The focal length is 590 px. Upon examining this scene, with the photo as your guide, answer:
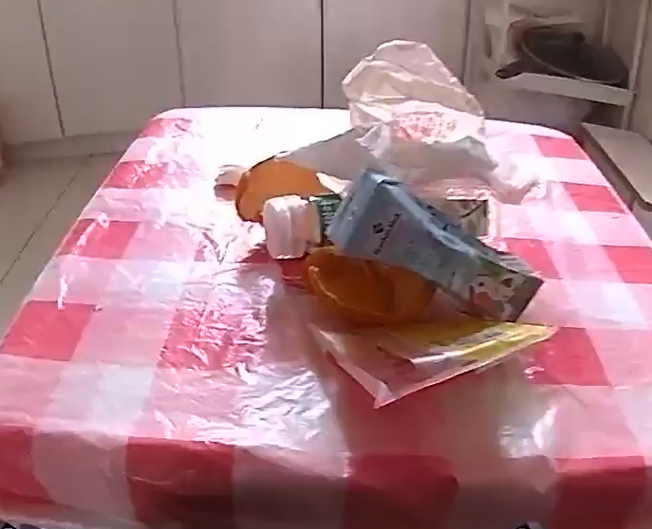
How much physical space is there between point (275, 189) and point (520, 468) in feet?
0.872

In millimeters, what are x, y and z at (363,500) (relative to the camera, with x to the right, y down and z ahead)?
(19, 112, 263)

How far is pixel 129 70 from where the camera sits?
1448 mm

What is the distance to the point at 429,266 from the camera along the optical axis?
313 millimetres

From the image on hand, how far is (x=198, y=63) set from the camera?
144.8 cm

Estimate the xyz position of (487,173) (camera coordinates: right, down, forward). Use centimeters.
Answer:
(10.1, -5.8, 35.4)

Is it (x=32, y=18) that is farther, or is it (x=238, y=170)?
(x=32, y=18)

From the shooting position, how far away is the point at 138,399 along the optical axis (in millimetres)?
299

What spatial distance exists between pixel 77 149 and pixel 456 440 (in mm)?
1560

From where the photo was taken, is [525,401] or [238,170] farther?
[238,170]

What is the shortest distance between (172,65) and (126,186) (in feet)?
3.490

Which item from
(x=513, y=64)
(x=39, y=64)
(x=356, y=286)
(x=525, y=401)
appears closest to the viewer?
(x=525, y=401)

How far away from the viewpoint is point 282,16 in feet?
4.533

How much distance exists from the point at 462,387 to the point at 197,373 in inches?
5.91

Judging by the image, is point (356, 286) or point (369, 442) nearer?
point (369, 442)

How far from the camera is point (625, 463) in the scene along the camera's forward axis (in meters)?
0.270

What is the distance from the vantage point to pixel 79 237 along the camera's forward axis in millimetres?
440

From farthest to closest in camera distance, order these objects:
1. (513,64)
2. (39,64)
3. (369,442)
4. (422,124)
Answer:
(39,64) → (513,64) → (422,124) → (369,442)

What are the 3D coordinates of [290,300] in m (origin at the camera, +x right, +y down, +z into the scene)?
(-0.023, 0.024, 0.380)

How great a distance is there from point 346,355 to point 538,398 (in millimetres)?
115

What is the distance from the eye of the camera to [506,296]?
1.107 feet

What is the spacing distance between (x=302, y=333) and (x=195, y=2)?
1.268m

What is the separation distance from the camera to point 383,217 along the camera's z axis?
0.999 ft
